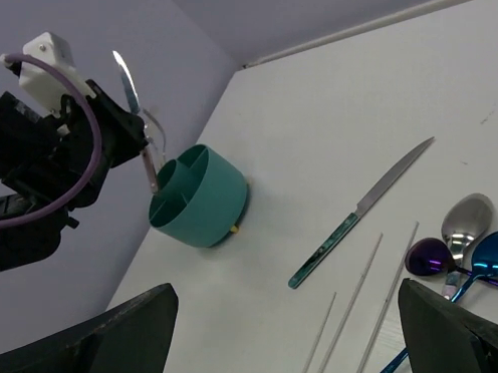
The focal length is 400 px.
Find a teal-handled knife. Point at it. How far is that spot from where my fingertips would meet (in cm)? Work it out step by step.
Where the fingertips would meet: at (287, 289), depth ≈ 14.9 cm
Teal-handled knife: at (403, 164), depth ≈ 43.9 cm
Forward = object depth − fingertip depth = 43.9 − 14.9 = 29.0 cm
Right of the fingertips ≈ 11.8 cm
Down from the fingertips ≈ -10.1 cm
Straight-line distance = √(forward² + right² + down²) = √(29.0² + 11.8² + (-10.1)²) = 32.9 cm
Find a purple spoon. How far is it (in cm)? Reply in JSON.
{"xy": [430, 258], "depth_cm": 34.9}
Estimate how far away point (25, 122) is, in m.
0.36
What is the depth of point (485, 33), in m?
0.45
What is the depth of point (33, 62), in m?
0.38
